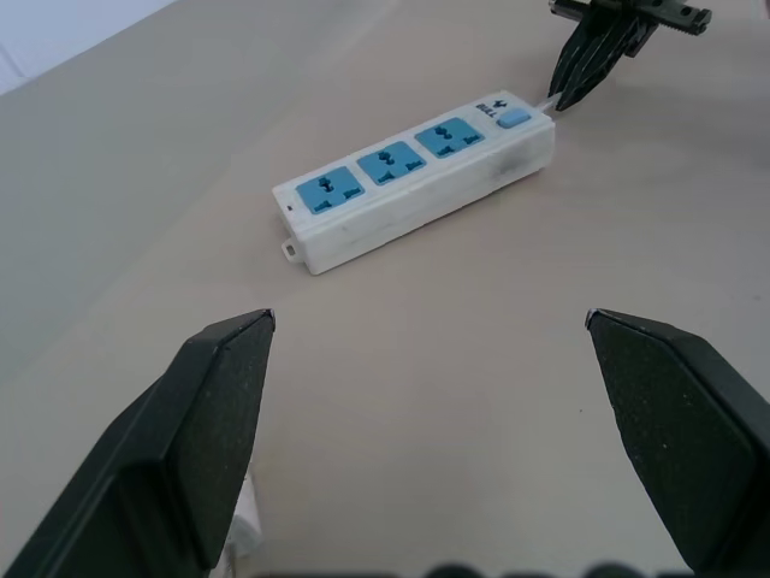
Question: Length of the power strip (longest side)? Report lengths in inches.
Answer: 6.8

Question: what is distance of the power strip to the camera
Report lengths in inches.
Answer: 10.5

